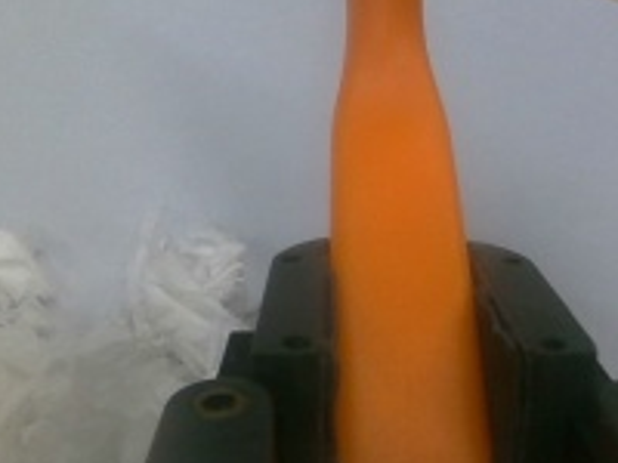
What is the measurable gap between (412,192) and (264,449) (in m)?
0.061

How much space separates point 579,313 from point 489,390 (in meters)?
0.103

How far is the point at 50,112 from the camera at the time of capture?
211 mm

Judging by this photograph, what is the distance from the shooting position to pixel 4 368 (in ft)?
0.533

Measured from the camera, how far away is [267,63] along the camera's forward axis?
226 mm

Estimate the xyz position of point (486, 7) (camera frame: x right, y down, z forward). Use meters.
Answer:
(0.066, -0.082, 0.247)

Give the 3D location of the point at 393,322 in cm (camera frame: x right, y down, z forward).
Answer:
(1.2, 1.3, 9.3)

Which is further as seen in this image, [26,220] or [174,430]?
[26,220]

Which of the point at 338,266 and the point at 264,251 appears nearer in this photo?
the point at 338,266

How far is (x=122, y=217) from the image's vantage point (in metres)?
0.189

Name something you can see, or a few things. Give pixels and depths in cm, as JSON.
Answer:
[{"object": "orange handle", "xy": [403, 353], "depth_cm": 9.0}]

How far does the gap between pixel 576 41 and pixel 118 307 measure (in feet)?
0.595

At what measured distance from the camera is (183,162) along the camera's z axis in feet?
0.660

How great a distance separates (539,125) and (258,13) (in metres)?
0.105

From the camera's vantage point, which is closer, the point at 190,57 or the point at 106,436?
the point at 106,436

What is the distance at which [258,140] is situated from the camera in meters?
0.207

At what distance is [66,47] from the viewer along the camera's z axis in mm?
227

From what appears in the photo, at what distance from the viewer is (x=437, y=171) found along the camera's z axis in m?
0.122
